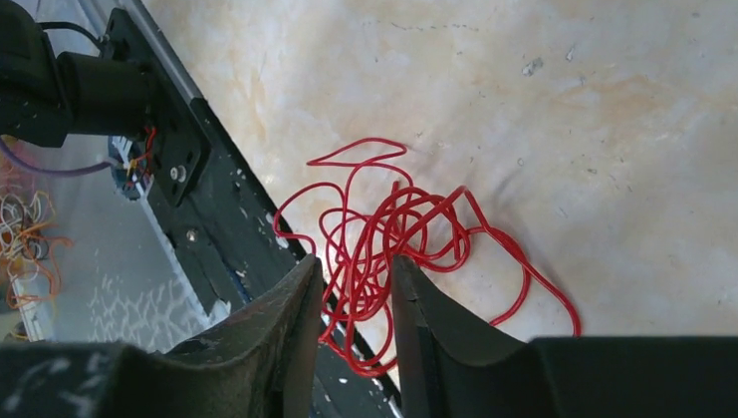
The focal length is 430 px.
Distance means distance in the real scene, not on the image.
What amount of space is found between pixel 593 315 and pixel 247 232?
0.224 m

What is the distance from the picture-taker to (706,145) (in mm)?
144

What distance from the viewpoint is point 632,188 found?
15.9 cm

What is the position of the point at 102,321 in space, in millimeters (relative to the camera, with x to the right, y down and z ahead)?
(-300, 126, 482)

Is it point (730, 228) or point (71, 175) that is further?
point (71, 175)

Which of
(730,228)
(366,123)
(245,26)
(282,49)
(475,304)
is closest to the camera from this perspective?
(730,228)

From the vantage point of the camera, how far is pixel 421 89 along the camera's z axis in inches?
8.31

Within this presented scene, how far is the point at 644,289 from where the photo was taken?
0.524 ft

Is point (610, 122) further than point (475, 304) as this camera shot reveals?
No

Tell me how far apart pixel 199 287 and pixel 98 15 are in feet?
1.035

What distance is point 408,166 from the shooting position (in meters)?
0.220

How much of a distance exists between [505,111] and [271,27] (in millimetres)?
169

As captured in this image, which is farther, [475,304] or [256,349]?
[475,304]

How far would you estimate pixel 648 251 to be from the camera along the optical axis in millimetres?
158

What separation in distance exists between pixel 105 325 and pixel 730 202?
0.549m

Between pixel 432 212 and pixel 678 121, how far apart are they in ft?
0.326

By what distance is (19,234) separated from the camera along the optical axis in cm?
58.3

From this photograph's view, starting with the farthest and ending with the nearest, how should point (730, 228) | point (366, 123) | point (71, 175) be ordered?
point (71, 175) → point (366, 123) → point (730, 228)

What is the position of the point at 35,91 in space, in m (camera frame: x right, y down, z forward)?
(-0.223, -0.078, 0.283)

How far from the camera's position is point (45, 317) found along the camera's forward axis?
61.2 centimetres

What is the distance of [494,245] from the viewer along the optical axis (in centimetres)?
19.6

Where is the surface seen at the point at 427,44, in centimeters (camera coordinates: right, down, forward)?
(2.8, -8.0, 20.7)

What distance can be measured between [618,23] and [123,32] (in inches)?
15.72
